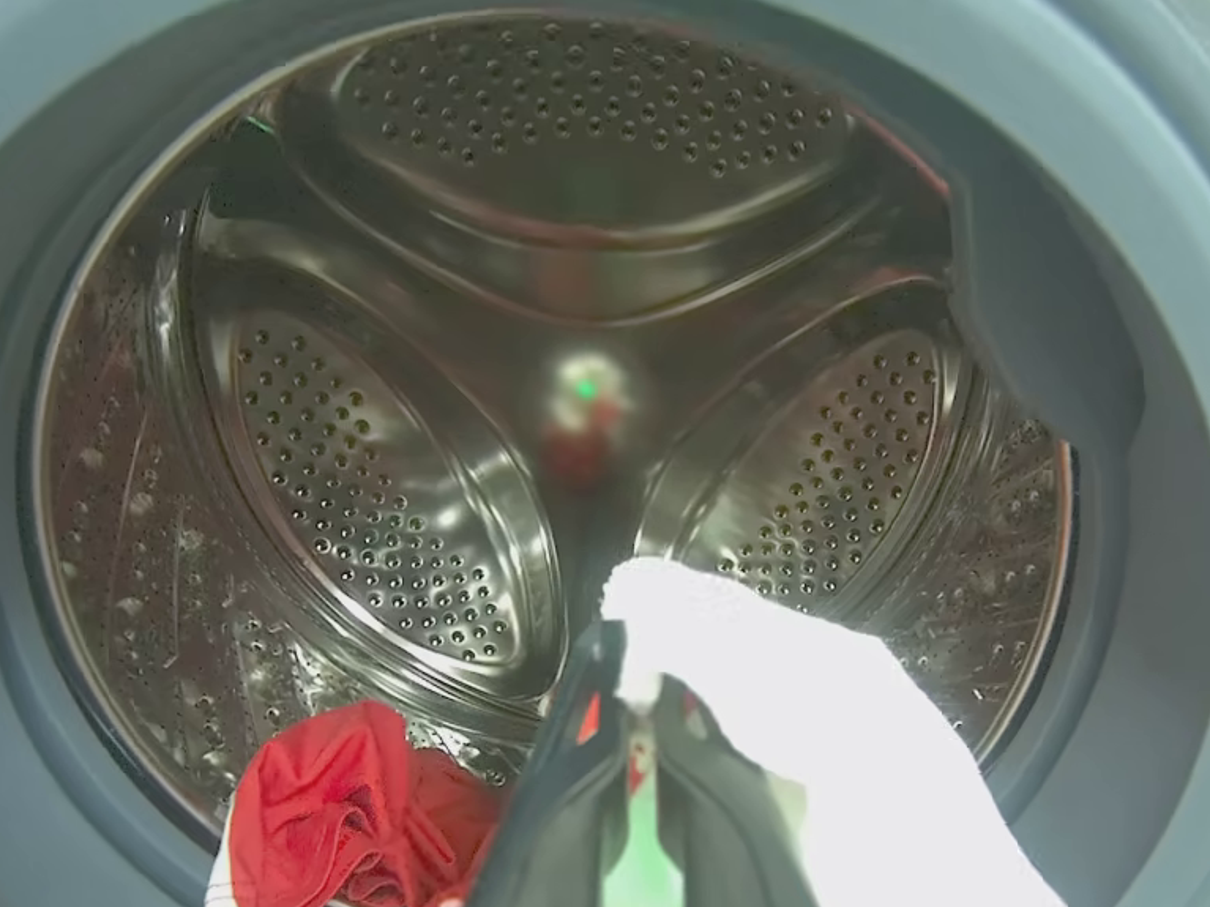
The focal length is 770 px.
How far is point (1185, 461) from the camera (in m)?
0.131
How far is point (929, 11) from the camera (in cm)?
9.3
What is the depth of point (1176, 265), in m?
0.108
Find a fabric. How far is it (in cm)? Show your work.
Pixel: (362, 819)
Opposite edges: (345, 708), (354, 905)
Apparent size = √((354 - 345)² + (905 - 708)²) = 197 px
Actual size ≈ 7.1 cm
Depth = focal length · actual size / apparent size = 770 · 7.1 / 197 = 27.8 cm
